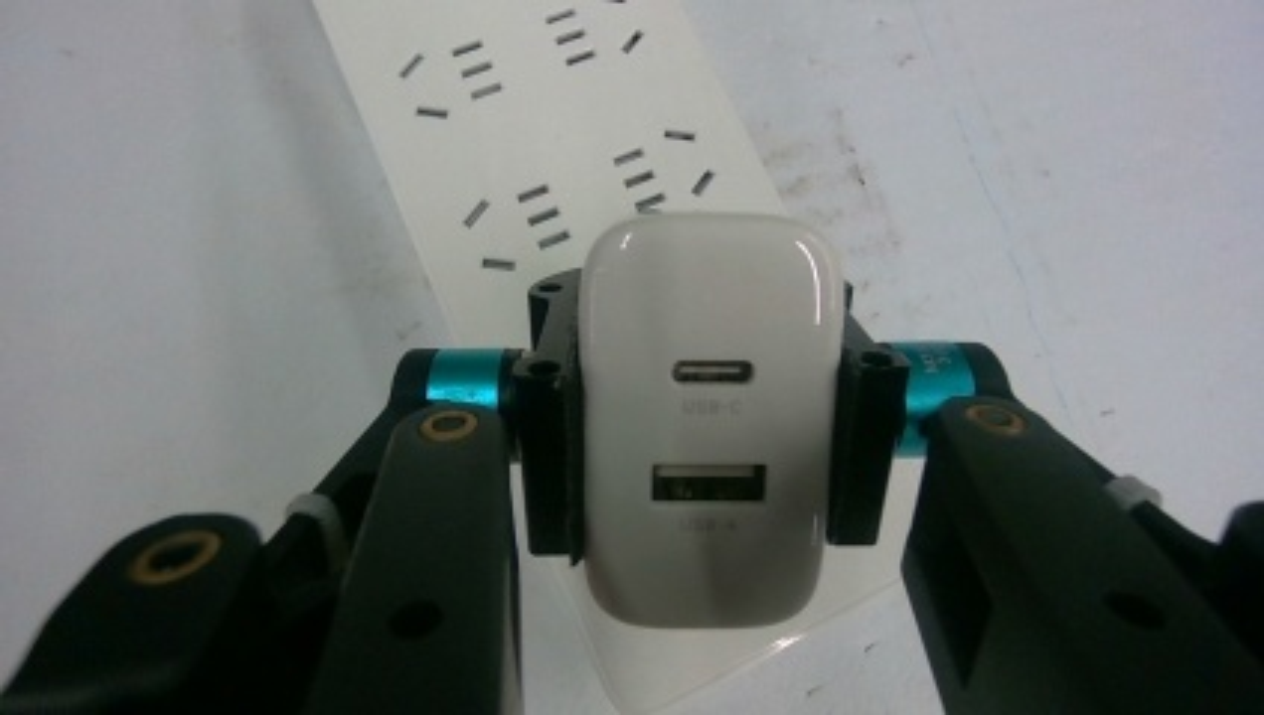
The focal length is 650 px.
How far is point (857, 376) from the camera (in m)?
0.085
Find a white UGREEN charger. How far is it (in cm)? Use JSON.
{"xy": [713, 308], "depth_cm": 8.7}
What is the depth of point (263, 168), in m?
0.182
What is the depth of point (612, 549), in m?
0.094
